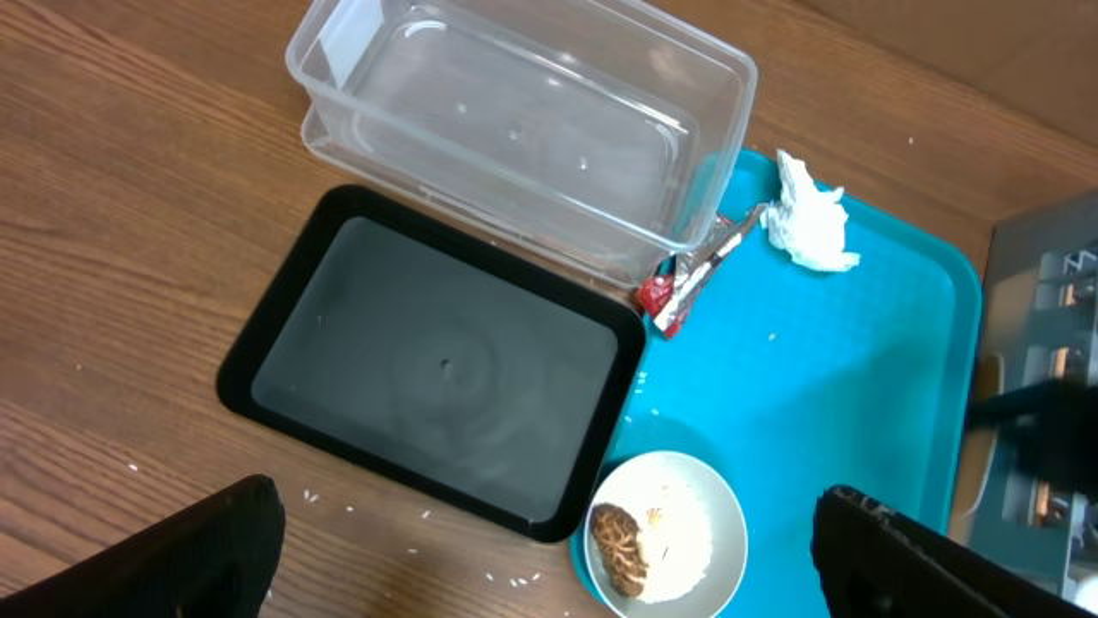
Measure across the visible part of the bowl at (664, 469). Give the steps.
Actual size ≈ 12.4 cm
Opposite edges: (584, 534), (747, 534)
Size in the image = 747 - 584 = 163 px
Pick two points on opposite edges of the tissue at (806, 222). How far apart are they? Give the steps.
Actual size ≈ 6.4 cm
Opposite edges: (788, 251), (829, 190)
Size in the image = sqrt((829 - 788)^2 + (251 - 190)^2) = 73 px
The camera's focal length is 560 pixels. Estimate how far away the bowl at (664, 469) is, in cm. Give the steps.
Depth = focal length * actual size / size in the image = 560 * 12.4 / 163 = 42.6 cm
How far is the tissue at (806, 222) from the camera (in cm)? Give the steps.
Depth = focal length * actual size / size in the image = 560 * 6.4 / 73 = 49.1 cm
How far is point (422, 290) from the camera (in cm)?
44.3
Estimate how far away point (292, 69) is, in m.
0.360
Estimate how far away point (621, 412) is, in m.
0.439
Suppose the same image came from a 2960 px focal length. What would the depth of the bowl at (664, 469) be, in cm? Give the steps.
Depth = focal length * actual size / size in the image = 2960 * 12.4 / 163 = 225.2 cm
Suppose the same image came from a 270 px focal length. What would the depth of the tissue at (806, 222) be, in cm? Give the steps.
Depth = focal length * actual size / size in the image = 270 * 6.4 / 73 = 23.7 cm
